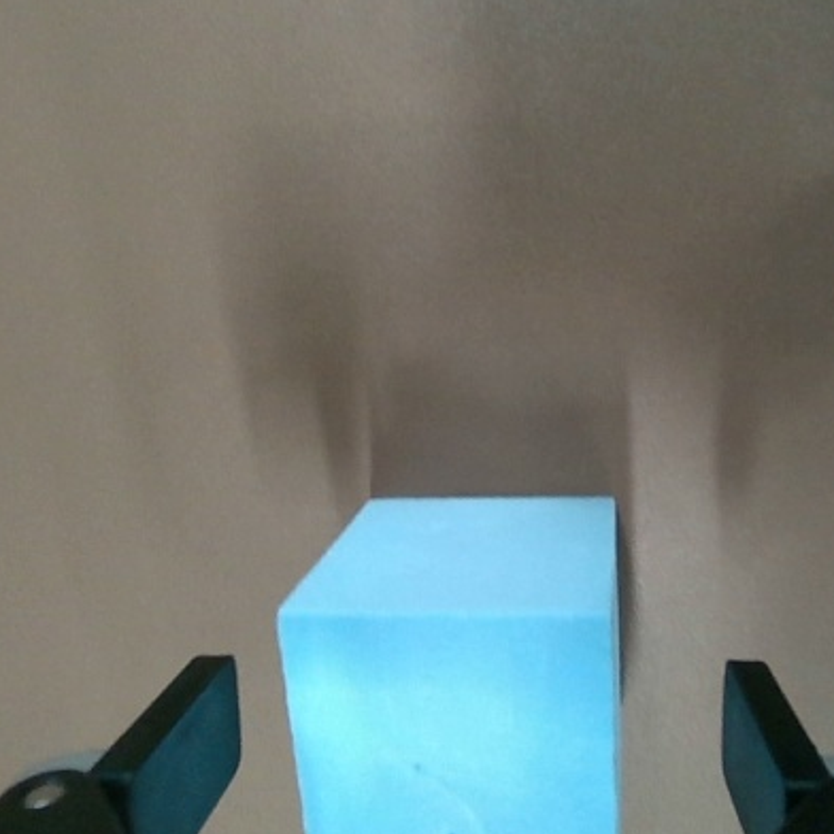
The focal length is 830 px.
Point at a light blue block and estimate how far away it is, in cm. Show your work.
Location: (452, 632)
Endpoints: (288, 696), (618, 696)
Size in the image = 618 - 288 = 330 px
Real size ≈ 6.1 cm
Depth = focal length · real size / size in the image = 830 · 6.1 / 330 = 15.3 cm
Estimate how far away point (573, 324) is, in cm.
19.0
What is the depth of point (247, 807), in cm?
22.8
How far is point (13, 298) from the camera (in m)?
0.202
